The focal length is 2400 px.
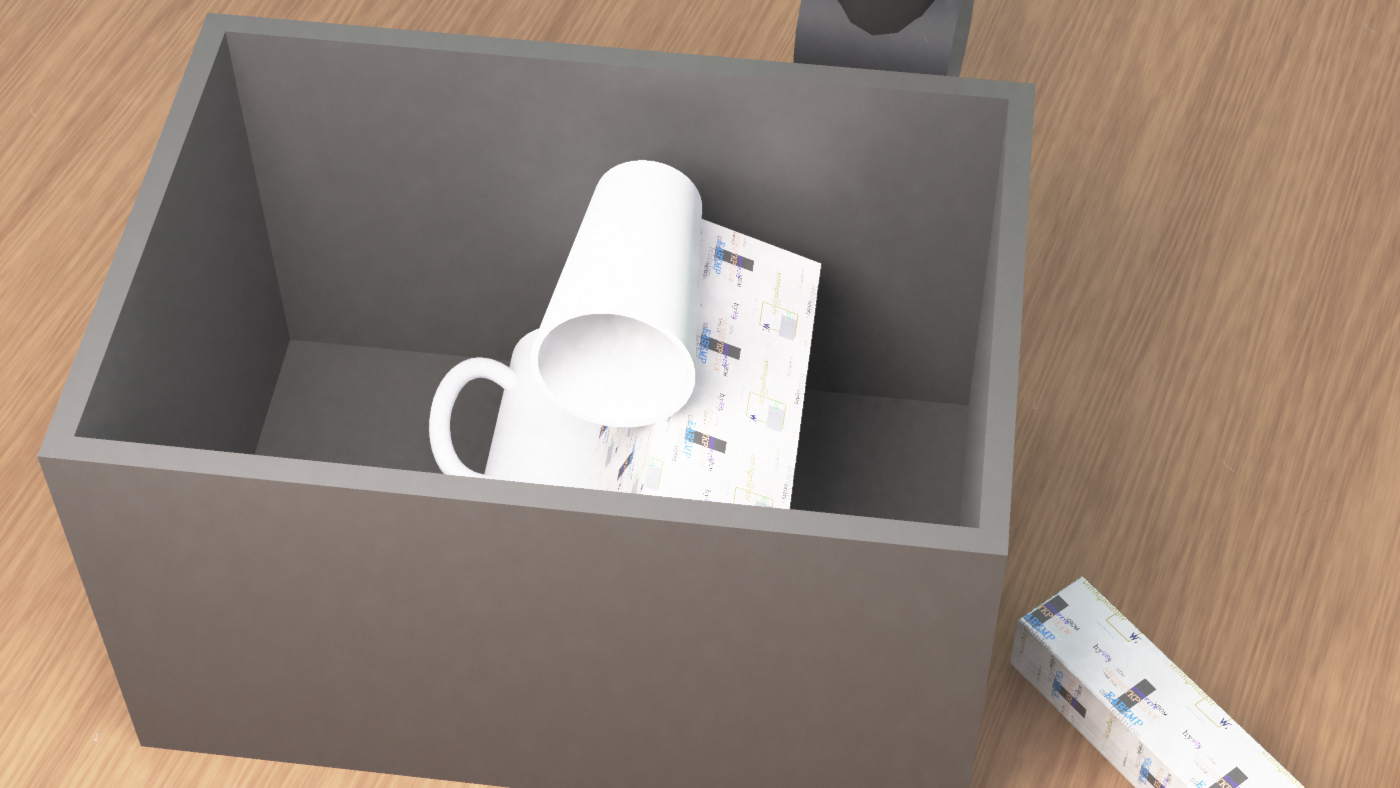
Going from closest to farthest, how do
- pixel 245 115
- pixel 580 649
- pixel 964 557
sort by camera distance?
pixel 964 557 → pixel 580 649 → pixel 245 115

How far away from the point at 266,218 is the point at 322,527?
0.28 meters

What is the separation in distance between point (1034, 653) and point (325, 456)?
371 mm

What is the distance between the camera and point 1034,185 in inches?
52.65

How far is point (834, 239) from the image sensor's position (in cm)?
115.1

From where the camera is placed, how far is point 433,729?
41.95 inches

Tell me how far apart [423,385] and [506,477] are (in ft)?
0.44

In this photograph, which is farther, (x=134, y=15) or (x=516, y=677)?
(x=134, y=15)

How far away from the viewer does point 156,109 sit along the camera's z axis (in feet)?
4.52

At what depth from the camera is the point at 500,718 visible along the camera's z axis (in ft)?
3.45

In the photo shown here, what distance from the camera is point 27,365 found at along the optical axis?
49.51 inches

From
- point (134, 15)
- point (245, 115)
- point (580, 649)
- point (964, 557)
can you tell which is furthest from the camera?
point (134, 15)

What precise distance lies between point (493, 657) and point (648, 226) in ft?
0.65

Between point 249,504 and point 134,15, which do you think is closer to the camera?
point 249,504

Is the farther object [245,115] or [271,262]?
[271,262]

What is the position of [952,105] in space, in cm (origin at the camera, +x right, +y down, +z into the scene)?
(11.3, -12.9, 107.3)

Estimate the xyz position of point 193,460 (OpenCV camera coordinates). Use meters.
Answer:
(-0.198, 0.026, 0.940)

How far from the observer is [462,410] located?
123.3cm

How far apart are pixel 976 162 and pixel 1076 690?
0.807 ft

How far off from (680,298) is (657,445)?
0.07 m

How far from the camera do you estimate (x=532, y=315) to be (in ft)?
4.01

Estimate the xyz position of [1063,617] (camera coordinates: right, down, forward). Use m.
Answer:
(0.168, 0.103, 1.109)

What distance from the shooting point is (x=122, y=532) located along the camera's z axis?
38.40 inches
